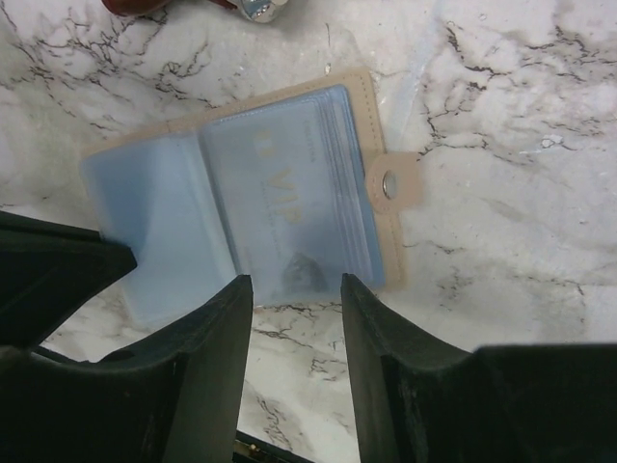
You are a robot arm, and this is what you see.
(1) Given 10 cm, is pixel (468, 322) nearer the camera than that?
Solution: No
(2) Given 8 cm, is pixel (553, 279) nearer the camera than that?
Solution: No
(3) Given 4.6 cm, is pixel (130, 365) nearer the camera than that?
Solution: No
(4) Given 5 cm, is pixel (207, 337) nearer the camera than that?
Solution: No
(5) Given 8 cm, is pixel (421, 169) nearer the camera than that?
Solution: No
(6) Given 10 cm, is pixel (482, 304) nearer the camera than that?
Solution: No
